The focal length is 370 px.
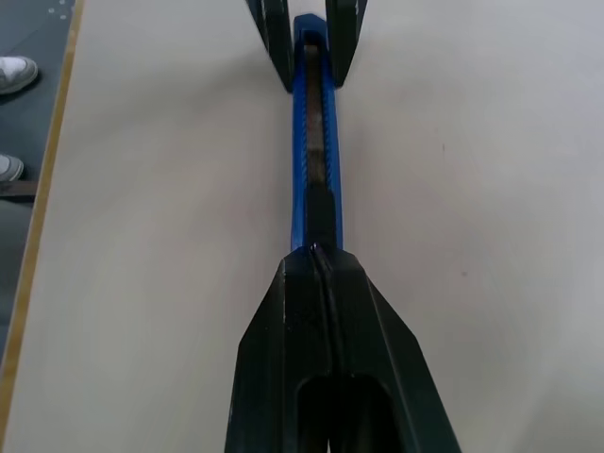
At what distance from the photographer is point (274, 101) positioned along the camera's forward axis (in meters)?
0.149

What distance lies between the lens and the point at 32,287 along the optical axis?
12.0cm

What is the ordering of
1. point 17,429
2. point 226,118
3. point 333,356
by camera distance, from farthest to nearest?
point 226,118 → point 17,429 → point 333,356

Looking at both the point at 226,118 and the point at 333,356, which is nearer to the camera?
the point at 333,356

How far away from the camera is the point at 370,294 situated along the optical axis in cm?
6.9

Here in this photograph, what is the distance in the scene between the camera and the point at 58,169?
0.143m

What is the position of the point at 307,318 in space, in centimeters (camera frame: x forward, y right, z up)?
(6.4, 0.2, -1.6)

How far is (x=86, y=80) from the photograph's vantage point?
0.525 ft

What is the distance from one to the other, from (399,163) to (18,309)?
138mm

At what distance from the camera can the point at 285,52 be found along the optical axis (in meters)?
0.134

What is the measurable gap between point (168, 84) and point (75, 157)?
1.86 inches

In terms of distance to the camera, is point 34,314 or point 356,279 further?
point 34,314

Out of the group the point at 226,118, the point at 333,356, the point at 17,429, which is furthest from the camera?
the point at 226,118

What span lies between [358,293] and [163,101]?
12.4 centimetres

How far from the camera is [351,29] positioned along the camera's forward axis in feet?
0.440

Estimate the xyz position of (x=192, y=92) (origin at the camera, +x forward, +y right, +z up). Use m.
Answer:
(0.152, -0.042, 0.054)

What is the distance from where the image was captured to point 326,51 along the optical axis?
0.147 meters

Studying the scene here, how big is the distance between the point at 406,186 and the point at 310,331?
8.8cm

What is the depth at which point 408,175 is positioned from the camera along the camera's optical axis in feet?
0.449

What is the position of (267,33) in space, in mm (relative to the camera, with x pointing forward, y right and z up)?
(131, -10, 67)

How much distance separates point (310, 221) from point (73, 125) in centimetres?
11.5

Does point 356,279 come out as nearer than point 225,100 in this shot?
Yes

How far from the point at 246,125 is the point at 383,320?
0.335 ft
